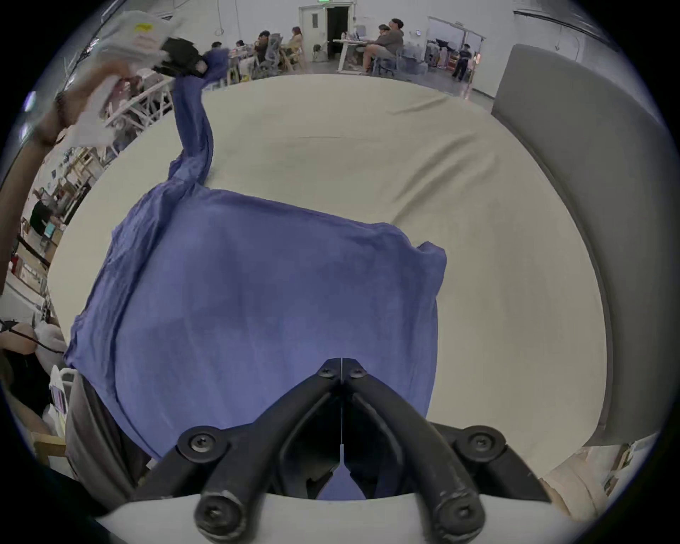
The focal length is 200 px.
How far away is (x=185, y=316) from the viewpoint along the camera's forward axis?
0.598ft

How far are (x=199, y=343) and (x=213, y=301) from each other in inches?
1.94

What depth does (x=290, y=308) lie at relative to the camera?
0.631 ft

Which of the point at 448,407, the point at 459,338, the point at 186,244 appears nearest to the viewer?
the point at 448,407

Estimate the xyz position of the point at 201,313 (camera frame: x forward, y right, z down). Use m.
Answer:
(0.185, -0.152, 0.046)

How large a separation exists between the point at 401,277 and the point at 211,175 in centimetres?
36.3

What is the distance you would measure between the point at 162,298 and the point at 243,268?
124 mm

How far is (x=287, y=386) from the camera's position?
6.34 inches

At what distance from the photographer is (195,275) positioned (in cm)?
20.4

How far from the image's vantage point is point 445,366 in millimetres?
170

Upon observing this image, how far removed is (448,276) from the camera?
213 mm

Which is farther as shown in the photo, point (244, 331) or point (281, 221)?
point (281, 221)

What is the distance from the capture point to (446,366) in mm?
170

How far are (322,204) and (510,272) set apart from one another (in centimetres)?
28.0

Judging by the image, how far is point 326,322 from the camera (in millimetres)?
188

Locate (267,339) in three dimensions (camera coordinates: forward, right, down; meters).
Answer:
(0.179, -0.069, 0.065)

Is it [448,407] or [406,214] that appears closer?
[448,407]

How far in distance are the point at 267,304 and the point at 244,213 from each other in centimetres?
13.7

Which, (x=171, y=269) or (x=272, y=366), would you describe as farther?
(x=171, y=269)

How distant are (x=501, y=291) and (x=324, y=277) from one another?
0.742 feet

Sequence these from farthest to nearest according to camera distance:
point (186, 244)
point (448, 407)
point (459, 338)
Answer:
1. point (186, 244)
2. point (459, 338)
3. point (448, 407)

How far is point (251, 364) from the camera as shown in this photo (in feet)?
0.550

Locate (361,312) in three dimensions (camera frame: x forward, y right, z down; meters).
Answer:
(0.192, 0.021, 0.040)
